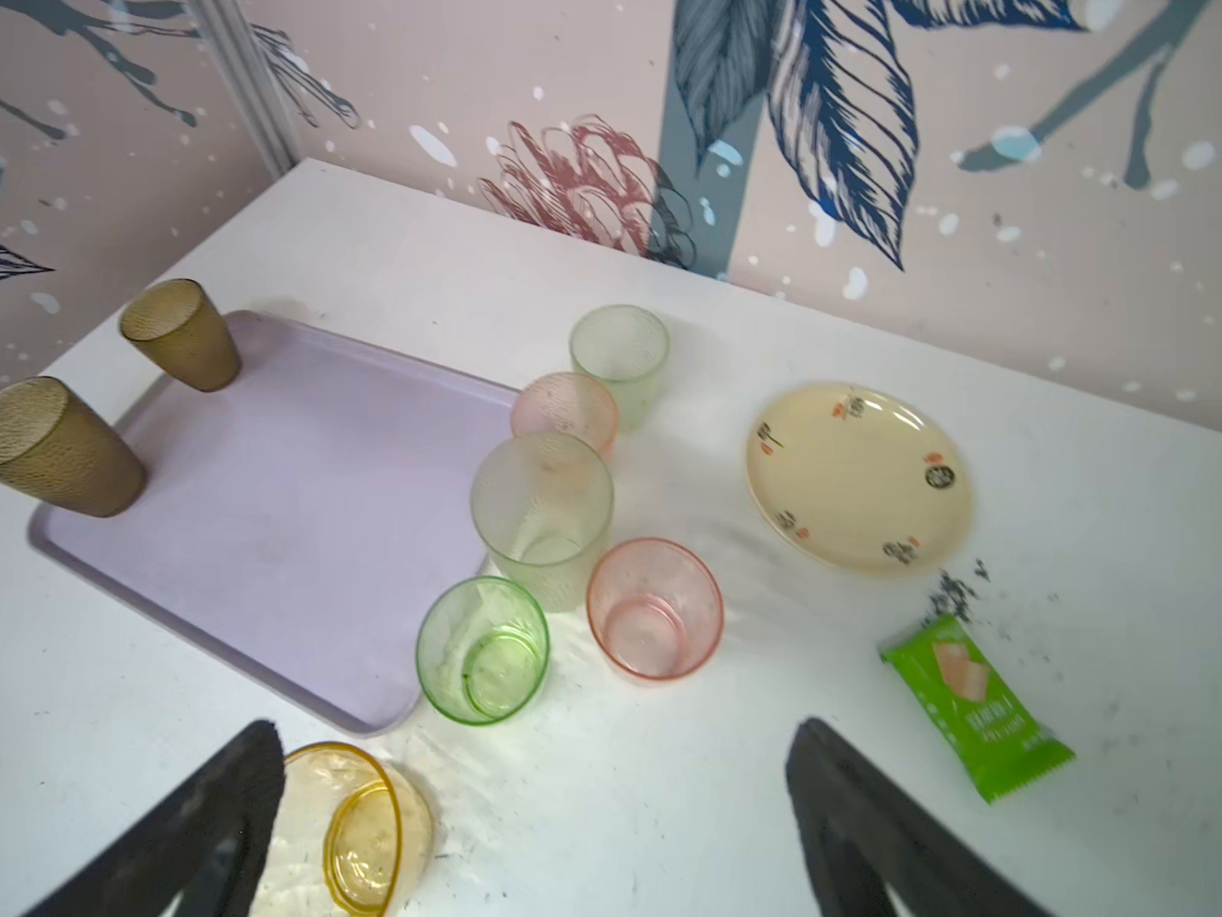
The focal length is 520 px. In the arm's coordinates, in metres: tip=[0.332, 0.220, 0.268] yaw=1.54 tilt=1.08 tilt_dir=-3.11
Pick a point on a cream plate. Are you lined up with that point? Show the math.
Cream plate: pixel (857, 482)
Where the gripper would land, going straight down: (581, 805)
Offset right in the picture ≈ 0.216 m
Offset up in the picture ≈ 0.189 m
Picture right, in the arm's axes = (cos(yaw), sin(yaw)) = (cos(1.54), sin(1.54)) = (0.031, 1.000)
Picture up, in the arm's axes = (-sin(yaw), cos(yaw)) = (-1.000, 0.031)
Move = offset right × picture right + offset up × picture up = 0.216 × (0.031, 1.000) + 0.189 × (-1.000, 0.031) = (-0.182, 0.222) m
Target = tip + move = (0.332, 0.220) + (-0.182, 0.222) = (0.150, 0.442) m
Distance to move = √((-0.182)² + 0.222²) = 0.287 m
Lined up (within 0.02 m)? 0.287 ≥ 0.02, so no
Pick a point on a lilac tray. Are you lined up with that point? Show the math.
Lilac tray: pixel (292, 539)
Where the gripper would land, going straight down: (581, 805)
Offset right in the picture ≈ -0.221 m
Offset up in the picture ≈ 0.167 m
Picture right, in the arm's axes = (cos(yaw), sin(yaw)) = (cos(1.54), sin(1.54)) = (0.031, 1.000)
Picture up, in the arm's axes = (-sin(yaw), cos(yaw)) = (-1.000, 0.031)
Move = offset right × picture right + offset up × picture up = -0.221 × (0.031, 1.000) + 0.167 × (-1.000, 0.031) = (-0.174, -0.216) m
Target = tip + move = (0.332, 0.220) + (-0.174, -0.216) = (0.158, 0.004) m
Distance to move = √((-0.174)² + (-0.216)²) = 0.277 m
Lined up (within 0.02 m)? 0.277 ≥ 0.02, so no
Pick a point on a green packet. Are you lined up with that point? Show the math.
Green packet: pixel (994, 733)
Where the gripper would land, going straight down: (581, 805)
Offset right in the picture ≈ 0.230 m
Offset up in the picture ≈ 0.029 m
Picture right, in the arm's axes = (cos(yaw), sin(yaw)) = (cos(1.54), sin(1.54)) = (0.031, 1.000)
Picture up, in the arm's axes = (-sin(yaw), cos(yaw)) = (-1.000, 0.031)
Move = offset right × picture right + offset up × picture up = 0.230 × (0.031, 1.000) + 0.029 × (-1.000, 0.031) = (-0.022, 0.231) m
Target = tip + move = (0.332, 0.220) + (-0.022, 0.231) = (0.310, 0.451) m
Distance to move = √((-0.022)² + 0.231²) = 0.232 m
Lined up (within 0.02 m)? 0.232 ≥ 0.02, so no
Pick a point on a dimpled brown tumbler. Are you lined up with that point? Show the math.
Dimpled brown tumbler: pixel (68, 453)
Where the gripper would land, going straight down: (581, 805)
Offset right in the picture ≈ -0.360 m
Offset up in the picture ≈ 0.201 m
Picture right, in the arm's axes = (cos(yaw), sin(yaw)) = (cos(1.54), sin(1.54)) = (0.031, 1.000)
Picture up, in the arm's axes = (-sin(yaw), cos(yaw)) = (-1.000, 0.031)
Move = offset right × picture right + offset up × picture up = -0.360 × (0.031, 1.000) + 0.201 × (-1.000, 0.031) = (-0.212, -0.354) m
Target = tip + move = (0.332, 0.220) + (-0.212, -0.354) = (0.120, -0.134) m
Distance to move = √((-0.212)² + (-0.354)²) = 0.413 m
Lined up (within 0.02 m)? 0.413 ≥ 0.02, so no
